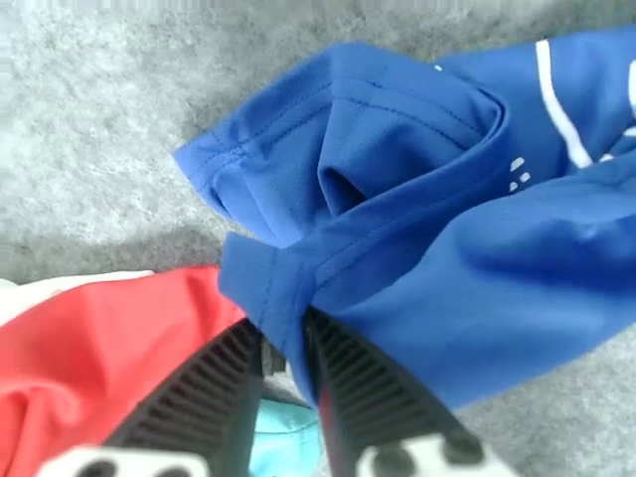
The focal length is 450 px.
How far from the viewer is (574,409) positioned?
22.2 cm

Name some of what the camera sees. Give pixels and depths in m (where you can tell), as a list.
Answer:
- blue shirt (428, 228)
- red shirt (109, 349): 0.183 m

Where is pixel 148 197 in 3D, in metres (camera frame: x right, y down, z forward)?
(-0.072, -0.018, 0.192)

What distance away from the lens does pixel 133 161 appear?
0.187 m

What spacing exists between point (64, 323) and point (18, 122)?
8.4 cm

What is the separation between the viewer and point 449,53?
6.58 inches

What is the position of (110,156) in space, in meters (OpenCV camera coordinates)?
(-0.085, -0.034, 0.187)

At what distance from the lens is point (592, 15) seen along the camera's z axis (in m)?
0.163

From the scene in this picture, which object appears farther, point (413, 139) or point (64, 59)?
point (64, 59)

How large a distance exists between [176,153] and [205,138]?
14 mm

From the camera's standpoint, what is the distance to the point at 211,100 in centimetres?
17.8

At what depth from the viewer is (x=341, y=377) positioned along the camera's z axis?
99mm

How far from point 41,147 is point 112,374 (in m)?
0.098

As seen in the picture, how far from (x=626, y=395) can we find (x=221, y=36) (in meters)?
0.247

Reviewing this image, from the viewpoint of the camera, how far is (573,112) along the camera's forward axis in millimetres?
152

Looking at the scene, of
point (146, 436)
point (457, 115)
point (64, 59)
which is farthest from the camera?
point (64, 59)

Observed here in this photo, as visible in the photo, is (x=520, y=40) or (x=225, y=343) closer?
(x=225, y=343)

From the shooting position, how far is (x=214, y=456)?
0.079 m
